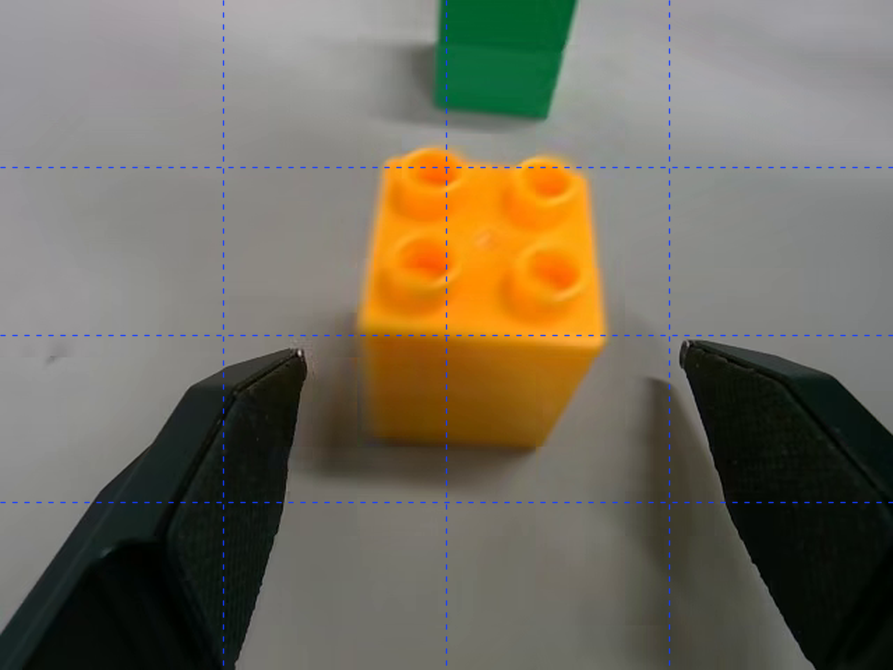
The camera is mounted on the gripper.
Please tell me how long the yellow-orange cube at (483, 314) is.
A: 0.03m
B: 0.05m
B
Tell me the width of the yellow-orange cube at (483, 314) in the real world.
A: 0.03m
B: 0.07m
A
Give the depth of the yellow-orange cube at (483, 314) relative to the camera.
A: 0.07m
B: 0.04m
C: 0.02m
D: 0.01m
A
